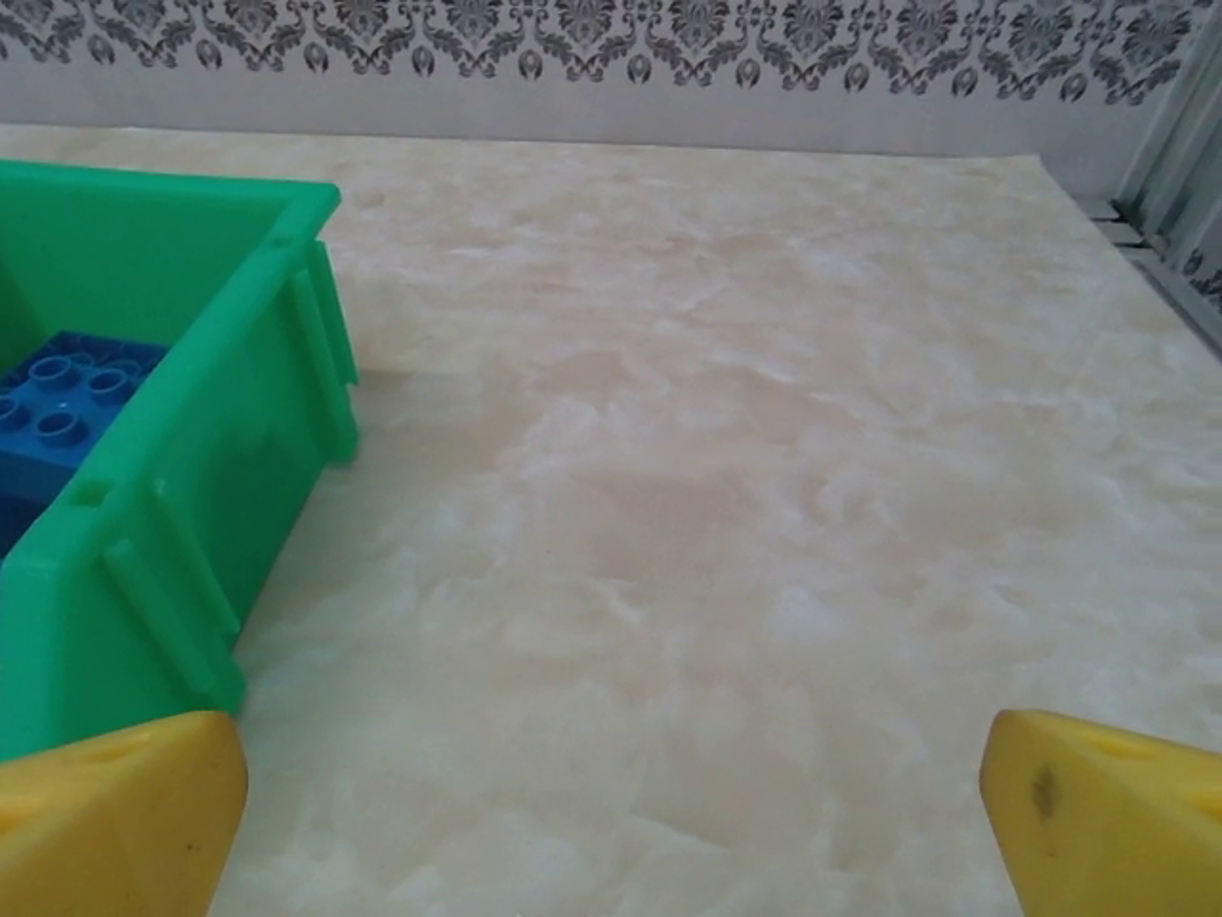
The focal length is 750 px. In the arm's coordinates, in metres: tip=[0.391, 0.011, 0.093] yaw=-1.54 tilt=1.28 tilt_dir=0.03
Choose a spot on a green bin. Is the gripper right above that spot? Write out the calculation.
Green bin: at (153, 478)
Where the gripper would land: below the image
Error right in the image ≈ -0.086 m
Error up in the image ≈ 0.057 m
Image right, in the arm's axes = (cos(yaw), sin(yaw)) = (cos(-1.54), sin(-1.54)) = (0.031, -1.000)
Image up, in the arm's axes = (-sin(yaw), cos(yaw)) = (1.000, 0.031)
Move = error right · image right + error up · image up = -0.086 · (0.031, -1.000) + 0.057 · (1.000, 0.031) = (0.054, 0.088) m
New position = tip + move = (0.391, 0.011) + (0.054, 0.088) = (0.445, 0.099) m
Distance to move = √(0.054² + 0.088²) = 0.103 m
Lined up (within 0.02 m)? 0.103 ≥ 0.02, so no
